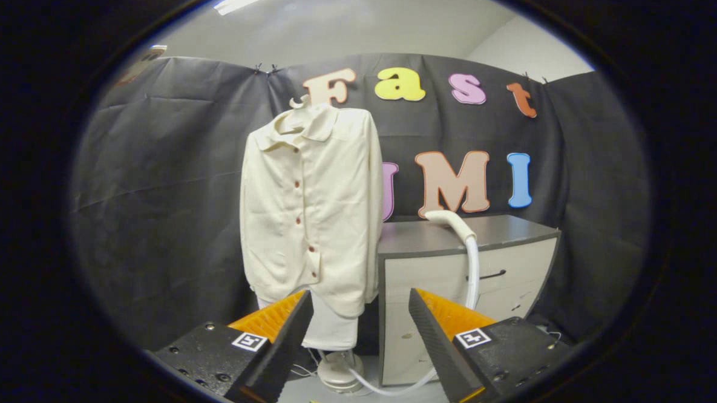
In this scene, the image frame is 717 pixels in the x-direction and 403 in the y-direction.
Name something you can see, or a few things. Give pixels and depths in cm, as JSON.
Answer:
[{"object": "cream buttoned shirt", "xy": [310, 210], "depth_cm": 47.9}, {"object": "grey cabinet", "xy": [457, 271], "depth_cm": 40.6}]

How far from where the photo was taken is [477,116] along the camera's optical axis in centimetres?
75.5

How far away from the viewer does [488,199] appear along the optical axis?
78.7 cm

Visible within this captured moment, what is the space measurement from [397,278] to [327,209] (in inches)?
10.13

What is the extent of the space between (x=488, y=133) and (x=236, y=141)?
1.16 m

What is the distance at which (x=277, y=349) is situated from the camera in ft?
0.20

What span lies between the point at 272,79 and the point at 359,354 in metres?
1.76

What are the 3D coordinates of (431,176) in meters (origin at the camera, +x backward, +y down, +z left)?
(-0.821, -0.129, -0.319)

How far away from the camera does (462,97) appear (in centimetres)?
75.2

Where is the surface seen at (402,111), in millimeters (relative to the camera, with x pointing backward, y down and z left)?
(-806, -475, -197)

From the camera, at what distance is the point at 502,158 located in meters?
0.76

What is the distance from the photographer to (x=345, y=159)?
47.4 centimetres

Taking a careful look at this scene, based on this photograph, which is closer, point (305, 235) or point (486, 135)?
point (305, 235)

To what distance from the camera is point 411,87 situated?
784 millimetres

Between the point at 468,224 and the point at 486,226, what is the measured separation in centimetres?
7.0

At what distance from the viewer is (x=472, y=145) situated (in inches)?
30.53

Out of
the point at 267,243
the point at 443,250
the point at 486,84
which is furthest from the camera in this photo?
the point at 486,84

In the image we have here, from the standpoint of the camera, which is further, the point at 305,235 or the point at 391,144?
the point at 391,144
